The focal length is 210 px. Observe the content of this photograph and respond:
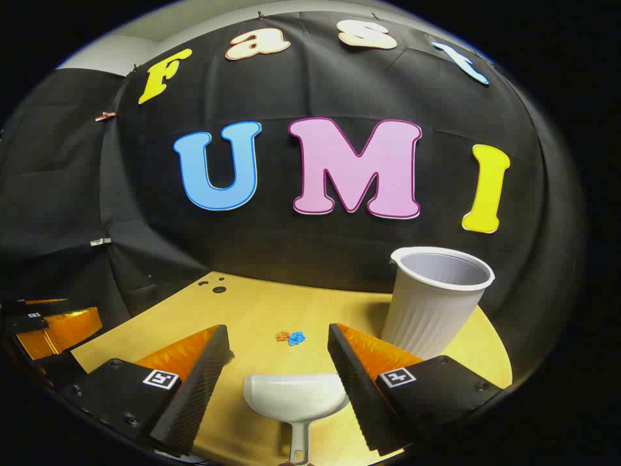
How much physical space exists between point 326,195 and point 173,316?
0.623m

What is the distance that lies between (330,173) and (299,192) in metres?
0.112

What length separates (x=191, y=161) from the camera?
589mm

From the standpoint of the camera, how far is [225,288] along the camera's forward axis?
2.256ft

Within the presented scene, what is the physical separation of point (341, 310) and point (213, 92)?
918 mm

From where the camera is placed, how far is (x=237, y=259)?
2.401ft

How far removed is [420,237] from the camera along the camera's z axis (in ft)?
1.904

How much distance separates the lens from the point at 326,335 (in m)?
0.478

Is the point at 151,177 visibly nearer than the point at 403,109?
No

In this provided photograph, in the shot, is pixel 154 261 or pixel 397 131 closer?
pixel 397 131

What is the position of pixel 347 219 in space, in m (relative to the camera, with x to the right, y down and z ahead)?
(0.108, -0.046, 0.601)

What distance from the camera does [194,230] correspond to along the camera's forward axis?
70.7 cm

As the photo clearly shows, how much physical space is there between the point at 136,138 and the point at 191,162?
0.377m

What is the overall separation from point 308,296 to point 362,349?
589mm

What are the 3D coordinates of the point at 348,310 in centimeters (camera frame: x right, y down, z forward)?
(12.4, 26.8, 58.8)

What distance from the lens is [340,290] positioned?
703 mm

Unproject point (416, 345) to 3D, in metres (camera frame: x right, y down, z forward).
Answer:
(0.230, 0.254, 0.323)

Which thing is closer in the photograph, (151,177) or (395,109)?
(395,109)

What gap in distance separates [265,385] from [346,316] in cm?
32.7

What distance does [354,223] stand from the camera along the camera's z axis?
23.73 inches

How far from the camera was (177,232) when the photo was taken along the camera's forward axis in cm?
72.4
